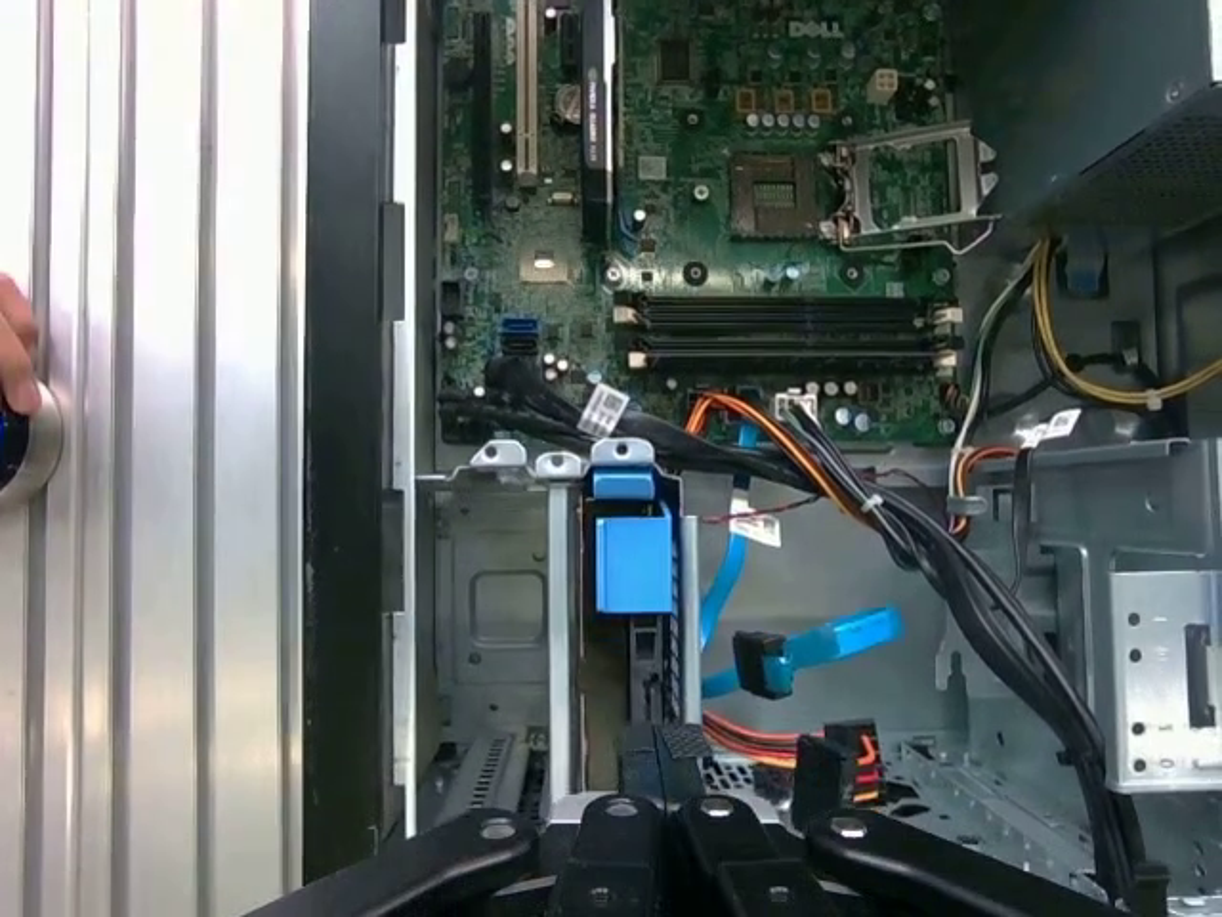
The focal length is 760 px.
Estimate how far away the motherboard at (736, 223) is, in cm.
35.7
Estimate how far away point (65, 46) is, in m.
0.373
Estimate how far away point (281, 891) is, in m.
0.357
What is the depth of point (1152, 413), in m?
0.346
